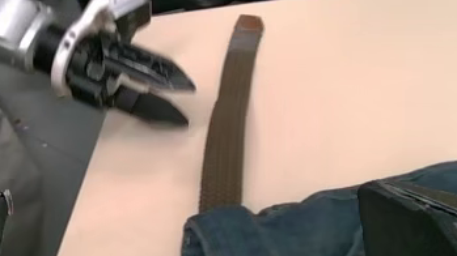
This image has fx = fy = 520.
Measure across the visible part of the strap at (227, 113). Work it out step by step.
True span: about 2.8 cm
Edge pixels: (212, 112), (244, 116)
Apparent span = sqrt((244 - 212)^2 + (116 - 112)^2) = 32 px
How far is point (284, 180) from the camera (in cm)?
39.5
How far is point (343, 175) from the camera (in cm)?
38.3
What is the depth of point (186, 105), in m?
0.48
